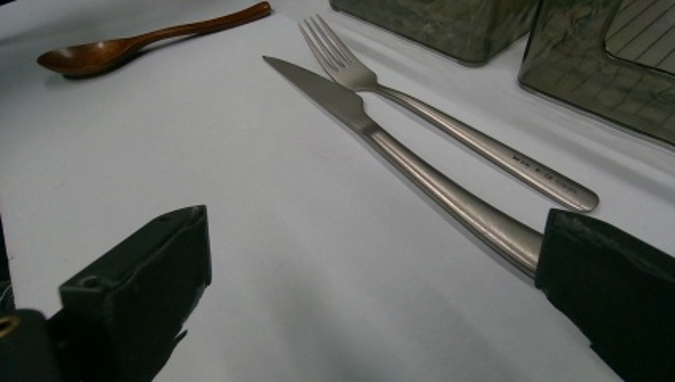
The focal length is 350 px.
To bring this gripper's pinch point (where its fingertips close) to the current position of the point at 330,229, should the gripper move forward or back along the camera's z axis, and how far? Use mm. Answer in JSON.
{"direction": "forward", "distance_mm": 40}

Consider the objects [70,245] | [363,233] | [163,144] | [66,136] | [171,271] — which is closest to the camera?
[171,271]

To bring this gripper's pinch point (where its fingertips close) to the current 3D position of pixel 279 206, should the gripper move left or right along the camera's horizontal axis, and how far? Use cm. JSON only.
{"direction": "left", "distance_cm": 3.6}

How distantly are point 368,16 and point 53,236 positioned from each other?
240 mm

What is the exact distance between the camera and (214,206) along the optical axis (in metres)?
0.171

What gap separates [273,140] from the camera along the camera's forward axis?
0.637 feet

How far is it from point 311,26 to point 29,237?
22.6 centimetres

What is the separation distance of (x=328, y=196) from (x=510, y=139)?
0.307ft

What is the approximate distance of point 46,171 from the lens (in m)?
0.209

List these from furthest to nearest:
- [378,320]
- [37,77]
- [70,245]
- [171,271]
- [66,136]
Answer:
1. [37,77]
2. [66,136]
3. [70,245]
4. [378,320]
5. [171,271]

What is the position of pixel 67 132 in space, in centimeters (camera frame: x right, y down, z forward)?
(-18.1, -3.9, 23.1)

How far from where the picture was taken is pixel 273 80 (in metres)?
0.231

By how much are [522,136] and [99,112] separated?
0.269m

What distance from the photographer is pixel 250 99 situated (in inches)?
8.73

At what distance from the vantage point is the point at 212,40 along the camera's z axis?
28.1 cm

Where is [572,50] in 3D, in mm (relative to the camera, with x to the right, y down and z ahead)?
(112, -67, 163)

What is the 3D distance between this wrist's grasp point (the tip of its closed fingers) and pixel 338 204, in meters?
0.048

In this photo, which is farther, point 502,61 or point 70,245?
point 502,61

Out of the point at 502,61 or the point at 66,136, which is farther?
the point at 66,136

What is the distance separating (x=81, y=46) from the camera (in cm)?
26.8

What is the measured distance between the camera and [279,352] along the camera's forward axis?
12.4cm

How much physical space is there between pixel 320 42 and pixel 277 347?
0.687 feet

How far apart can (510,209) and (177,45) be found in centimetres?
27.9

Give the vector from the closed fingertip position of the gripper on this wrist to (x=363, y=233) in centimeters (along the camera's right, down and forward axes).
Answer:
(0.3, 1.2, 3.7)

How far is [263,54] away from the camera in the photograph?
0.832 ft

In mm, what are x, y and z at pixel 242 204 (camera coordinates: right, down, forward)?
(-46, 7, 169)

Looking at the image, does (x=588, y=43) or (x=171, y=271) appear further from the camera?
(x=588, y=43)
